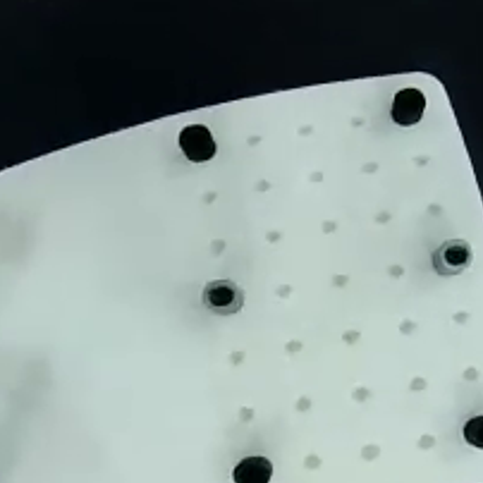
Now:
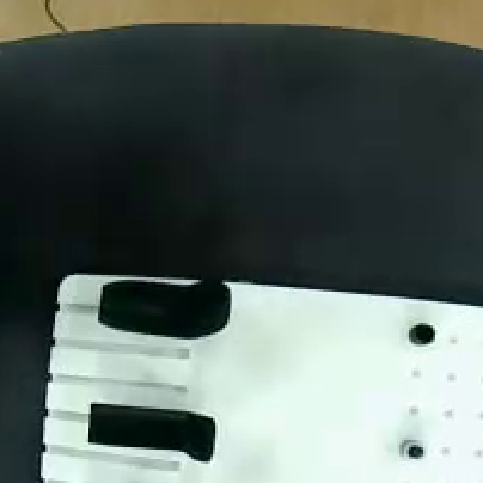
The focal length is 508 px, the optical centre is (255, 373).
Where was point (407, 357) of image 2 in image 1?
[190, 181]
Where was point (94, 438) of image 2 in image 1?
out of view
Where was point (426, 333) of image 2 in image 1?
[203, 141]
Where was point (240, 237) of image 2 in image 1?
out of view
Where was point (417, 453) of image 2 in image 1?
[228, 298]
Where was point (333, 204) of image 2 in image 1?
[86, 59]
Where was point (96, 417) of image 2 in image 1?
out of view
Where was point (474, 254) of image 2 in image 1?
[269, 44]
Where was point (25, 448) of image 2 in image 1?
out of view
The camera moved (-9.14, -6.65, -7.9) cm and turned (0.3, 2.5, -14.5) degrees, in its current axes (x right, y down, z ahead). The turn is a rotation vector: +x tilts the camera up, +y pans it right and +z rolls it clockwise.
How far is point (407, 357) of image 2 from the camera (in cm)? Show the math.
Match in image 1: (190, 181)
Lens distortion: too large to triangulate
Depth by eye ~ 25.6 cm
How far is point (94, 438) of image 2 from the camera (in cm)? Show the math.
Match in image 1: out of view, so can't triangulate
Depth by eye ~ 23.9 cm
